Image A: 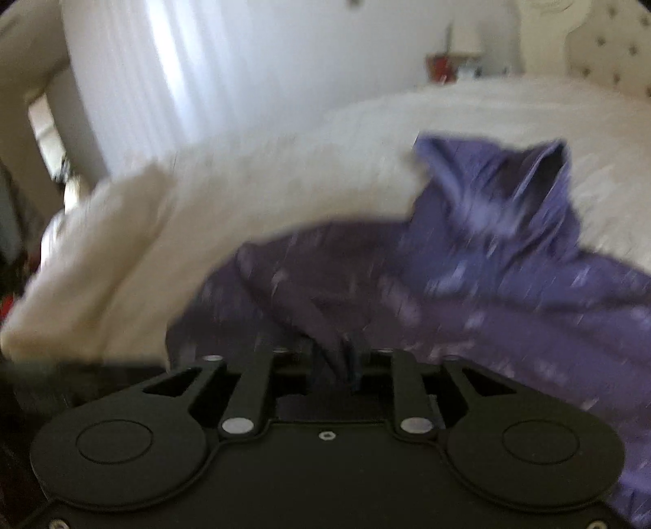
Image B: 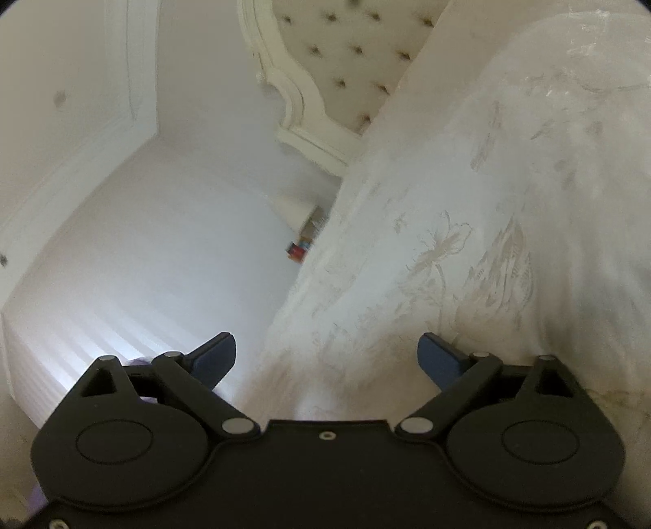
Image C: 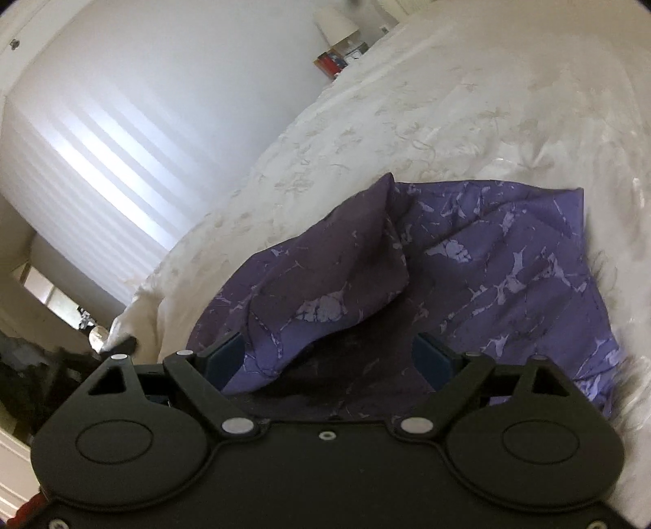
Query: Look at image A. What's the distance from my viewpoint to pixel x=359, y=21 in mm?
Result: 1131 mm.
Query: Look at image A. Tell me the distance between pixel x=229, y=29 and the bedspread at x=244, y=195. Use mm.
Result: 1186 mm.
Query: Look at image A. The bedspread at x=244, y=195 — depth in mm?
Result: 456 mm.
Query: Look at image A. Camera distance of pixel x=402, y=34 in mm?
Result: 1213 mm.
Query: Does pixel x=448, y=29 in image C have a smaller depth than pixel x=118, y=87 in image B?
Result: Yes.
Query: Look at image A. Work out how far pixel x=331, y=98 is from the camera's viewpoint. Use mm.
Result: 1351 mm.
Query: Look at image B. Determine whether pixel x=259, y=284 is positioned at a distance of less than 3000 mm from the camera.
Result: Yes.
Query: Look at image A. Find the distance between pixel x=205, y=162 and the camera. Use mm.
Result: 602 mm.
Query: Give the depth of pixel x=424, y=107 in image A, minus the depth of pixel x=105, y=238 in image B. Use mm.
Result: -757 mm.
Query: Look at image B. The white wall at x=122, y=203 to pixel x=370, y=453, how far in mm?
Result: 2002 mm.
